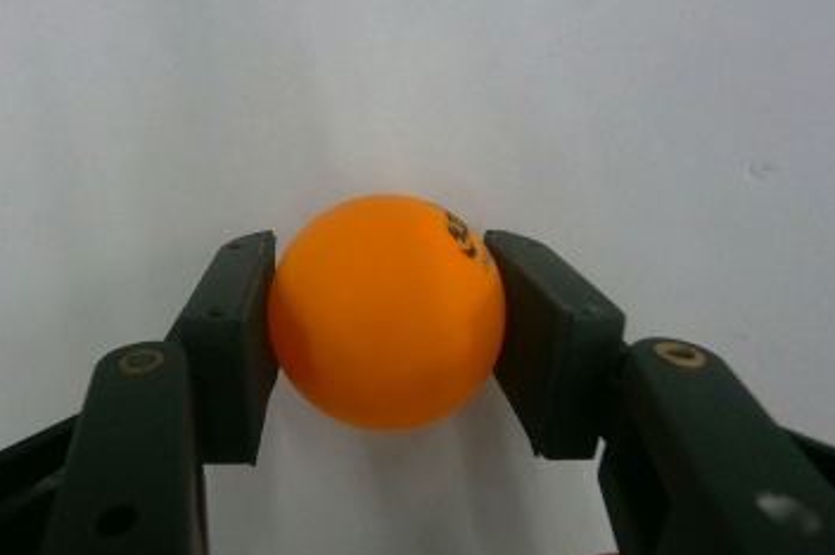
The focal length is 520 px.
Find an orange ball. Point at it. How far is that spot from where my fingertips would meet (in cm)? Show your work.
Where the fingertips would meet: pixel (383, 314), depth ≈ 11.2 cm
Orange ball: pixel (387, 292), depth ≈ 7.8 cm
Ahead = object depth - fingertip depth = 7.8 - 11.2 = -3.4 cm
Right of the fingertips ≈ -0.2 cm
Down from the fingertips ≈ -0.5 cm
Distance = sqrt(ahead^2 + right^2 + down^2) = sqrt((-3.4)^2 + (-0.2)^2 + (-0.5)^2) = 3.4 cm
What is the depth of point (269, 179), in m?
0.12
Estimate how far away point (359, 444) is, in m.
0.11
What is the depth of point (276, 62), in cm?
11.8
